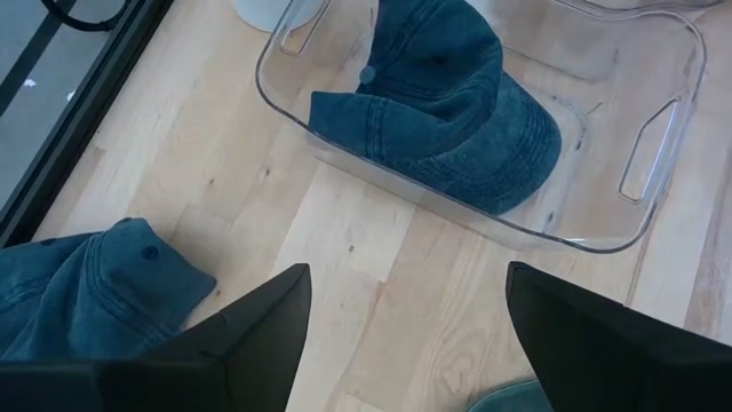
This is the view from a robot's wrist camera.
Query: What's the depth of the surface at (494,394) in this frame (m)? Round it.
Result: 0.29 m
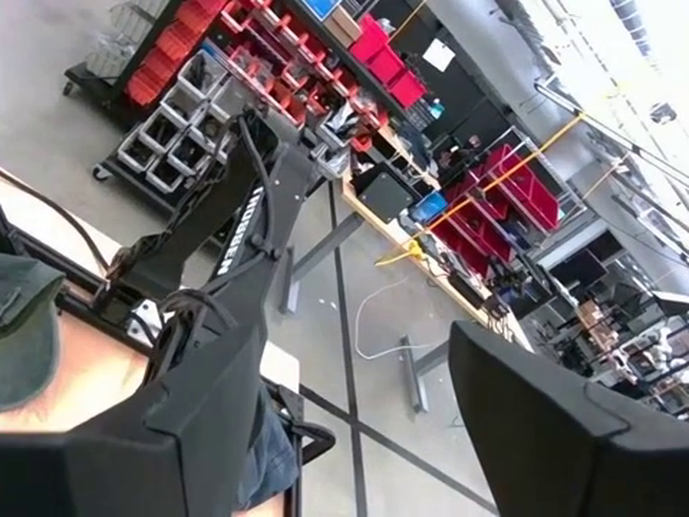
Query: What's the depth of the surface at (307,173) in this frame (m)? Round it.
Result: 0.42 m
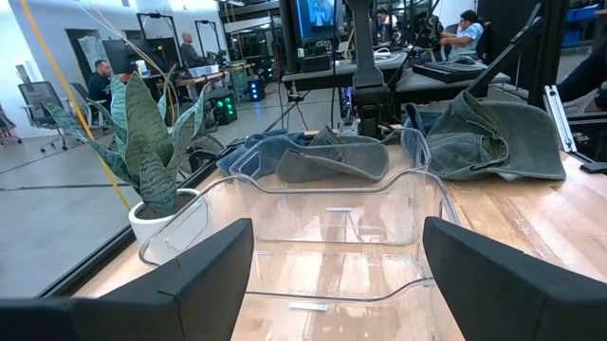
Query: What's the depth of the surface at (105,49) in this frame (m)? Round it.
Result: 3.85 m
